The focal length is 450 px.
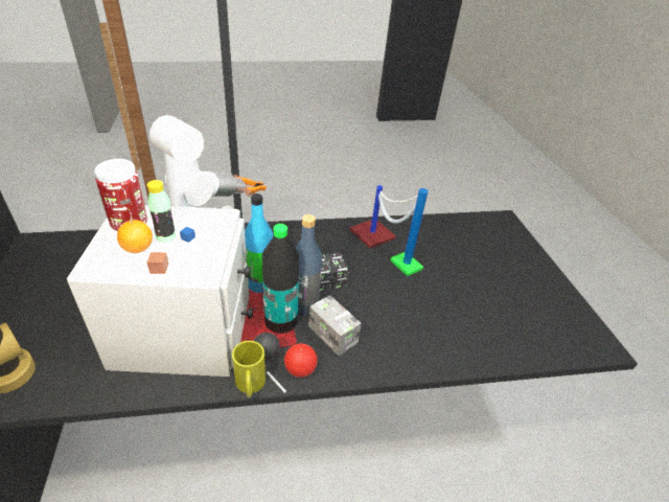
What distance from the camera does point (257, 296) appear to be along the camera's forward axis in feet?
4.153

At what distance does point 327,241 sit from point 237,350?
0.573 m

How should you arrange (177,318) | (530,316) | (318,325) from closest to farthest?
(177,318)
(318,325)
(530,316)

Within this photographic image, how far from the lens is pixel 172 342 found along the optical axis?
3.202ft

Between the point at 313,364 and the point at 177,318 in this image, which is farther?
the point at 313,364

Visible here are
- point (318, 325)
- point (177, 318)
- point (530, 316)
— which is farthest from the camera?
point (530, 316)

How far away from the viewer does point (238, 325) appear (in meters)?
1.084

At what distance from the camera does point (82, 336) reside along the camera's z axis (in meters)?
1.113

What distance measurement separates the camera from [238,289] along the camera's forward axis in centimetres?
105.6

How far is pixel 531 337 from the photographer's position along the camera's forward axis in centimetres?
123.2

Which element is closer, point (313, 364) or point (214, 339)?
point (214, 339)

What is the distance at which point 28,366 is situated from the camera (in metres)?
0.998

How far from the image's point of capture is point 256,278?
4.074 ft

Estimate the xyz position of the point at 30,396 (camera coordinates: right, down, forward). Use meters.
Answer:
(-0.685, 0.329, 0.975)

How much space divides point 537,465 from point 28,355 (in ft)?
5.604

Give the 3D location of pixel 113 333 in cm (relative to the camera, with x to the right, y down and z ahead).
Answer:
(-48.3, 17.9, 95.5)

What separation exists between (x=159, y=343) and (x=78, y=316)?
34.6 cm

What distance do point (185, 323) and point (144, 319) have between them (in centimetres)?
8.6

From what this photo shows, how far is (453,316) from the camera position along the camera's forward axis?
4.161 feet

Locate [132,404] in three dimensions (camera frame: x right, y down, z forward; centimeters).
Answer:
(-45.4, 34.4, 98.4)

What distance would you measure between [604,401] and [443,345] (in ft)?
3.927

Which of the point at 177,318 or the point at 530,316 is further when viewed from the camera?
the point at 530,316

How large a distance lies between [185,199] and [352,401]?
3.646ft
